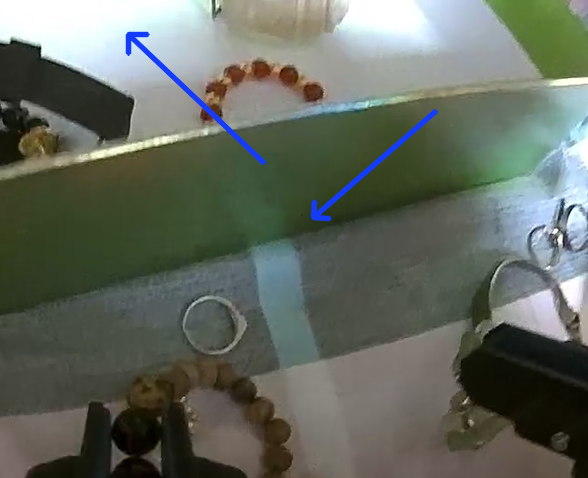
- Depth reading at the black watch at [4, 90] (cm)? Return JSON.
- {"result_cm": 13}
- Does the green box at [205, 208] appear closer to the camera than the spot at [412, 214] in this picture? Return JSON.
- {"result": true}
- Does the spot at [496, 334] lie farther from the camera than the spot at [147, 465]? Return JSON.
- {"result": true}
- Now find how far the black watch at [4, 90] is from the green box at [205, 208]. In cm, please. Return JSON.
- {"result_cm": 6}
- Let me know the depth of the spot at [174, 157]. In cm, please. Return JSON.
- {"result_cm": 11}
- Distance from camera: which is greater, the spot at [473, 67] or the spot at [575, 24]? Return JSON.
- {"result": "spot at [473, 67]"}
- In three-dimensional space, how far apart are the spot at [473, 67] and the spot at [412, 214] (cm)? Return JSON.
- {"result_cm": 10}
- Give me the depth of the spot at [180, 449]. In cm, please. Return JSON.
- {"result_cm": 10}
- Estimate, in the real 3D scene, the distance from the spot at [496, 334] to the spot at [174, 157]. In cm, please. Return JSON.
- {"result_cm": 10}
